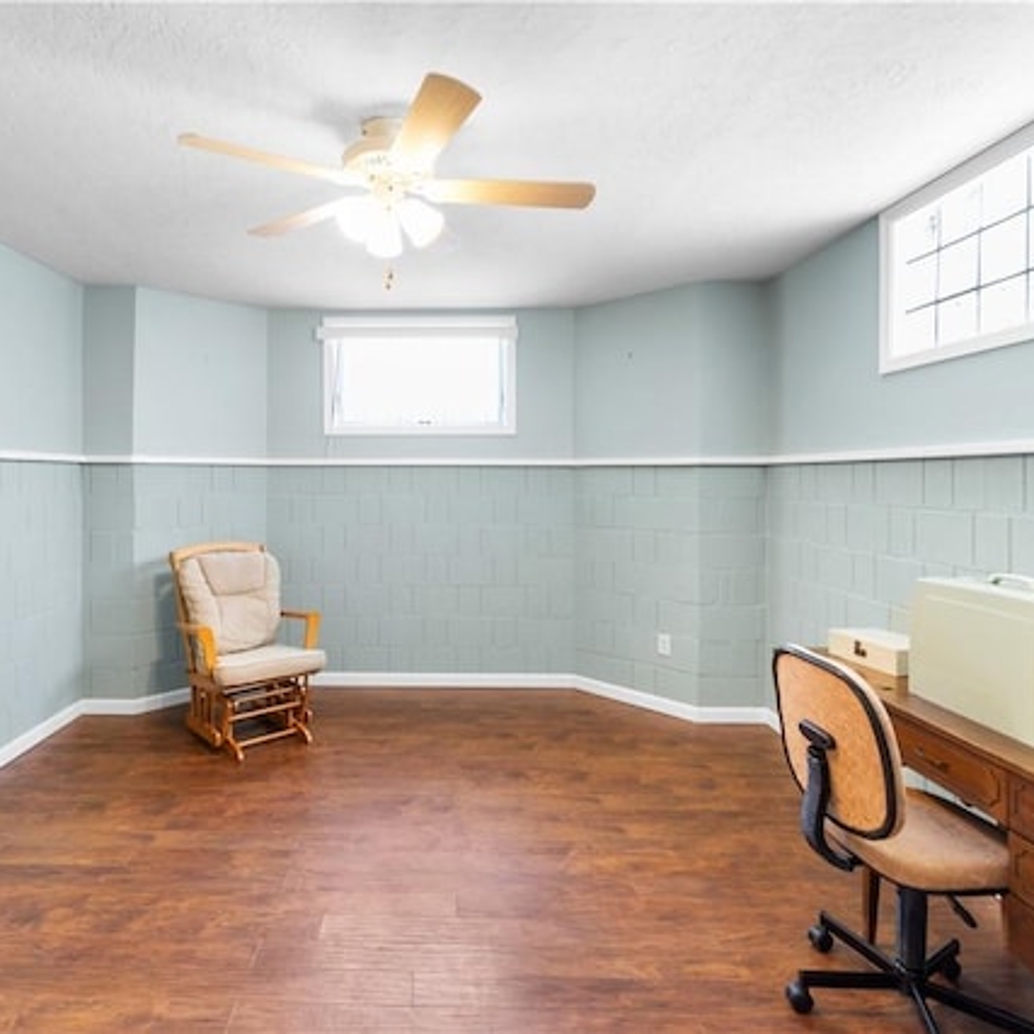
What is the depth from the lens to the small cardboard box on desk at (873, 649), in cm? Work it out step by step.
Opposite edges: (826, 641), (908, 657)
True size parallel to the image plane ≈ 26.5 cm
Apparent size = √((908 - 826)² + (657 - 641)²) = 84 px
Focal length ≈ 700 px
Distance from the camera = focal length · true size / apparent size = 700 · 26.5 / 84 = 220.8 cm
